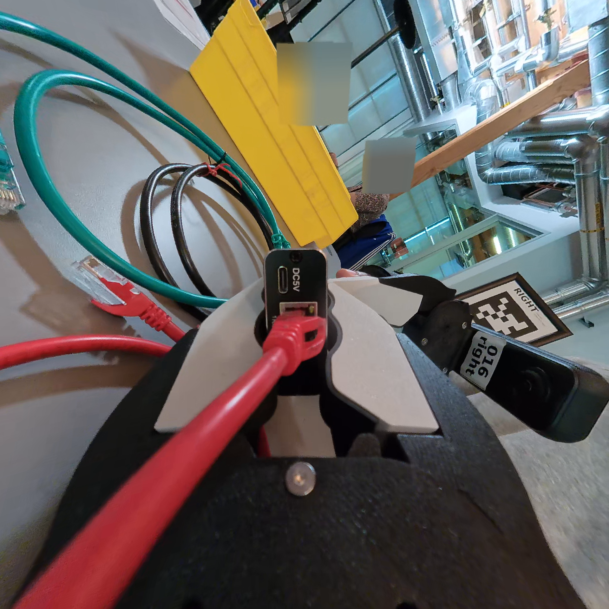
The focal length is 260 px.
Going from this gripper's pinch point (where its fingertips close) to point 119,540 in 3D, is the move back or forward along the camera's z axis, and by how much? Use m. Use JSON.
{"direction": "back", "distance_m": 0.104}

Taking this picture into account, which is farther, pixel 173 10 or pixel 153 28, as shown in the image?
pixel 173 10

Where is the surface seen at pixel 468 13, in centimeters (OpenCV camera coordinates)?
(207.1, -366.4, 321.7)

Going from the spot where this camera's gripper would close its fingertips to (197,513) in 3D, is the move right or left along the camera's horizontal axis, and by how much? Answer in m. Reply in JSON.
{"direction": "left", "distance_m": 0.018}

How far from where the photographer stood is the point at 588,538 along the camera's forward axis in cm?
22.1

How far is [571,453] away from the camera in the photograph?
10.25 inches

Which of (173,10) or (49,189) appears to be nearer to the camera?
(49,189)

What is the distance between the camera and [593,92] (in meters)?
1.897

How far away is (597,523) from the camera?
0.735 feet

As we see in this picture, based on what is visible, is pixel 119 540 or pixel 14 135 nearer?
pixel 119 540

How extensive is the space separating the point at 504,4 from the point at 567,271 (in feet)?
11.117

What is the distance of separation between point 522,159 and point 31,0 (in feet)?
13.382

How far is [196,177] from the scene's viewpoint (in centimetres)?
22.5

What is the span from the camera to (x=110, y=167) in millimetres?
146

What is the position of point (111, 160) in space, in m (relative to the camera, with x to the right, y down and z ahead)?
(-0.112, -0.083, 0.148)

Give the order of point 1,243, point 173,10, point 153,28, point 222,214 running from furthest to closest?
point 173,10
point 153,28
point 222,214
point 1,243

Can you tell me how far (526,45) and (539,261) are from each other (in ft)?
7.575

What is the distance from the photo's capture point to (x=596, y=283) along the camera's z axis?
2.457m

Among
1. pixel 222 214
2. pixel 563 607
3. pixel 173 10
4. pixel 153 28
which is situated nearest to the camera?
pixel 563 607

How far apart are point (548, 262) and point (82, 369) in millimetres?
3771

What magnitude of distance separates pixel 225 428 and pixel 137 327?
8.9cm

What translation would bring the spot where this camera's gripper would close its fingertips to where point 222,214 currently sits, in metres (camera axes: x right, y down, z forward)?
(-0.075, -0.074, 0.093)

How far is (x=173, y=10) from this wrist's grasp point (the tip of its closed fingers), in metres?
0.523

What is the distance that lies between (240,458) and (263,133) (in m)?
0.391

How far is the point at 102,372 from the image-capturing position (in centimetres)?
9.8

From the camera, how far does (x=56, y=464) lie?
7.7 centimetres

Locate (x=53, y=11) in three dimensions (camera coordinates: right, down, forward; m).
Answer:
(-0.157, -0.183, 0.160)
